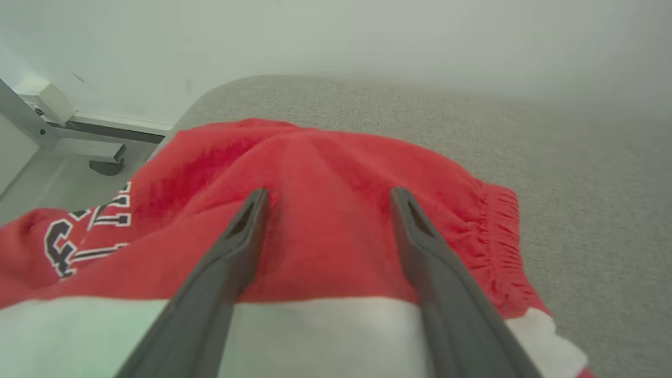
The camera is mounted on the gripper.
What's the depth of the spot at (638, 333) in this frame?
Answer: 6.5 in
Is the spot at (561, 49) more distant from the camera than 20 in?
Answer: nope
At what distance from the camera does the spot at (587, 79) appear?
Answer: 13.8 in
